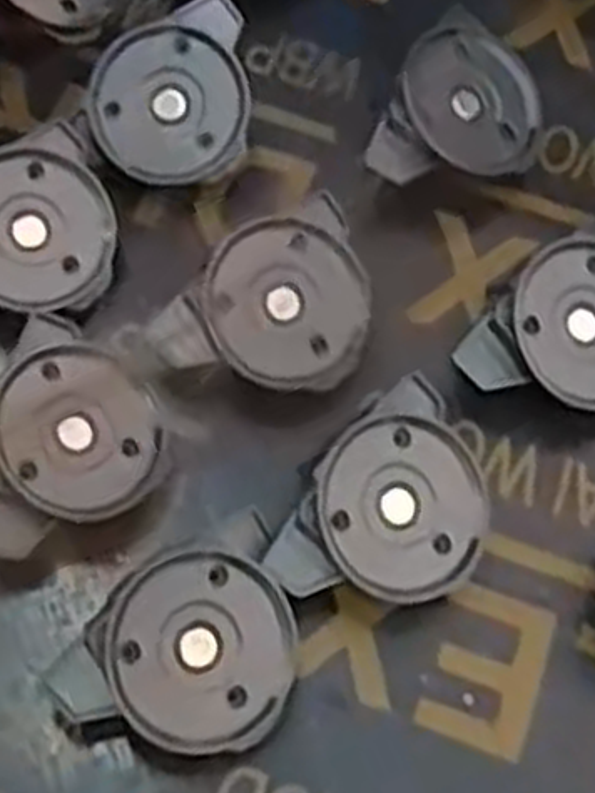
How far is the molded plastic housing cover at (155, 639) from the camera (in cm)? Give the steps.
Edge pixels: (44, 673), (296, 673)
True span ≈ 5.6 cm
Apparent span = 296 − 44 = 252 px
Focal length ≈ 1300 px
Distance = focal length × true span / apparent span = 1300 × 5.6 / 252 = 28.9 cm
